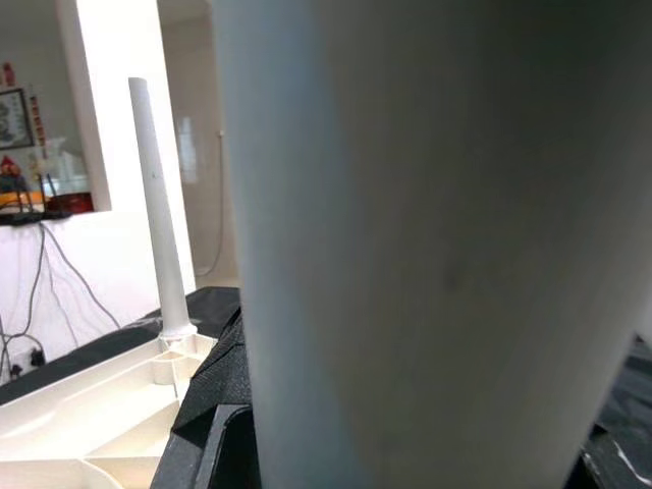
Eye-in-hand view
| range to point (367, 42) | 4cm |
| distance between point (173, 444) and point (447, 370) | 4cm |
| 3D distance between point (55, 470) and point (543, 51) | 44cm |
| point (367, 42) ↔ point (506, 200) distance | 2cm |
